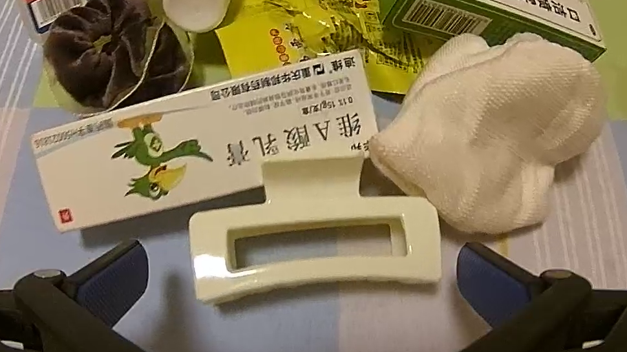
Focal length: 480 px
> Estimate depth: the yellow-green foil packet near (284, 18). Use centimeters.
21.0 cm
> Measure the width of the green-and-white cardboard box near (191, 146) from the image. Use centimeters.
3.9 cm
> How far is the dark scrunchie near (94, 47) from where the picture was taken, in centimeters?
19.1 cm
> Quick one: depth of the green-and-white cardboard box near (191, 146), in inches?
6.5 in
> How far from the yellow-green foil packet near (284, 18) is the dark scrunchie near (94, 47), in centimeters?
8.4 cm
